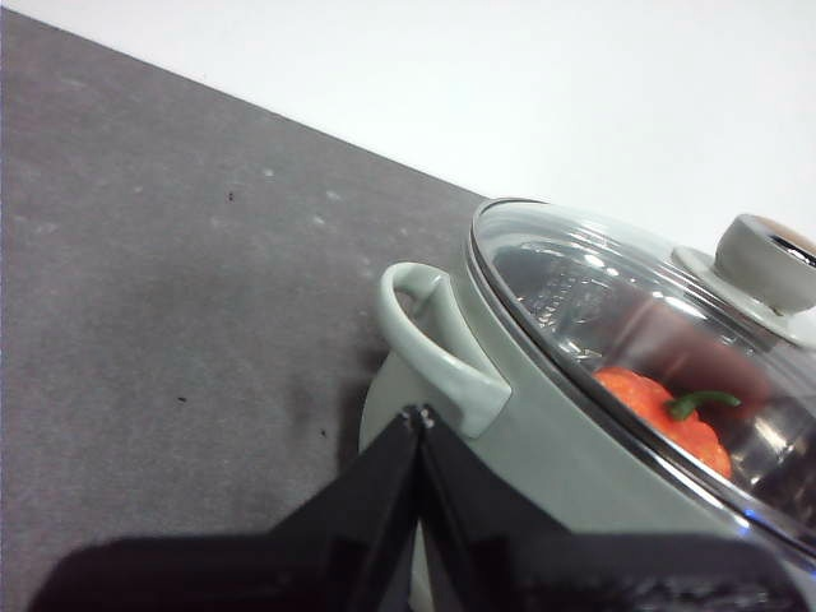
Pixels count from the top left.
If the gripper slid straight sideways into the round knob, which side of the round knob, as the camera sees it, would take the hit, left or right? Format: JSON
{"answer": "left"}
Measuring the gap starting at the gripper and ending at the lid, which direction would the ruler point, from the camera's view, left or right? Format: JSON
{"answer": "right"}
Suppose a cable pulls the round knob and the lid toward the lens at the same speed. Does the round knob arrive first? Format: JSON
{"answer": "yes"}
